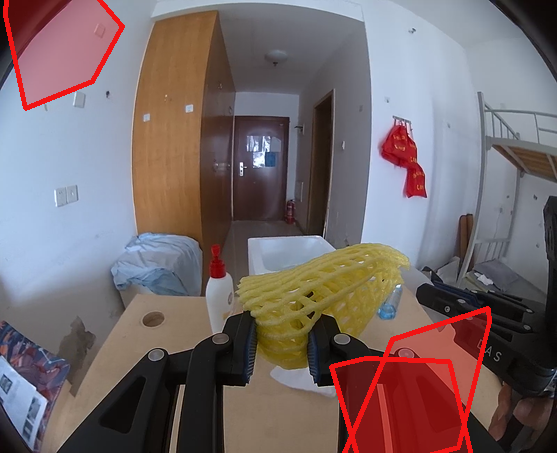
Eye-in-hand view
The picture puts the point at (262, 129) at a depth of 3.6 metres.
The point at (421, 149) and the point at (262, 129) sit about 2.9 metres from each other.
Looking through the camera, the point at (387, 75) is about 1.2 metres away.
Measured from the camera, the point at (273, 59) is 2.0 metres away.
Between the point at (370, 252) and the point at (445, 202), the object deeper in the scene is the point at (445, 202).
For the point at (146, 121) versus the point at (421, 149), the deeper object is the point at (421, 149).
